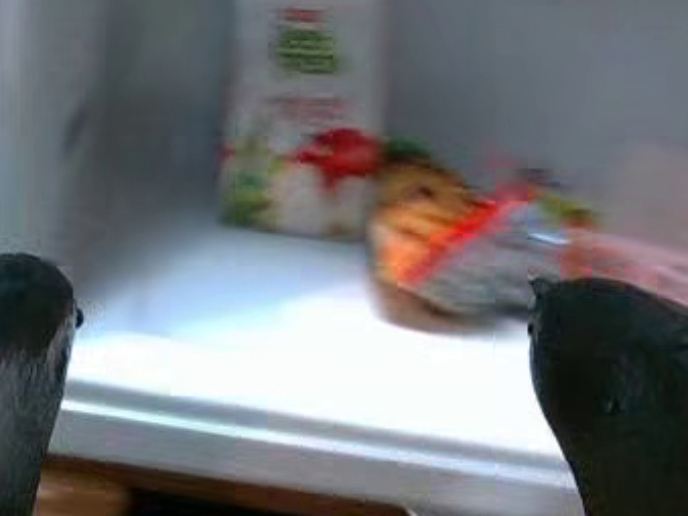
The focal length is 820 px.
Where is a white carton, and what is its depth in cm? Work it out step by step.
Pixel: (305, 116)
Edge pixels: (229, 94), (379, 106)
Apparent size = √((379 - 229)² + (106 - 94)²) = 150 px
Real size ≈ 6.7 cm
Distance = focal length · real size / apparent size = 820 · 6.7 / 150 = 36.6 cm
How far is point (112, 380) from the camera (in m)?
0.276
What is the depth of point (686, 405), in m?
0.070
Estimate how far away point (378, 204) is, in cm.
36.3
